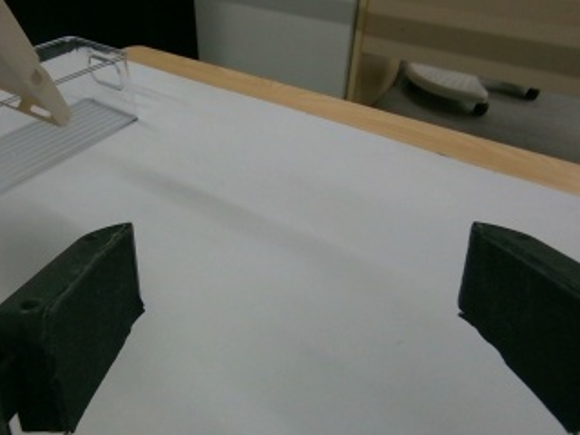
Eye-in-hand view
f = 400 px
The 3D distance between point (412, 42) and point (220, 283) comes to 54 inches.
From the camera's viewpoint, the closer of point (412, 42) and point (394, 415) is point (394, 415).
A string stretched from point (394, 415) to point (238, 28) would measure 68 inches.
